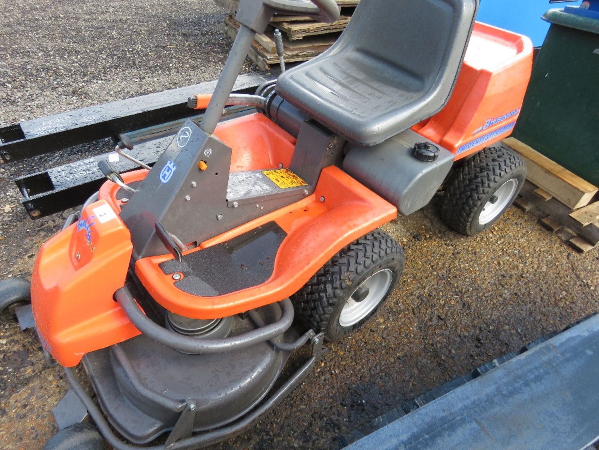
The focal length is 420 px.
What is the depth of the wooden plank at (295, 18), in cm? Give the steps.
Opposite edges: (270, 19), (314, 19)
Physical size ≈ 35.2 cm
Size in pixels = 314 − 270 = 44 px
Depth = focal length × physical size / size in pixels = 420 × 35.2 / 44 = 336.0 cm
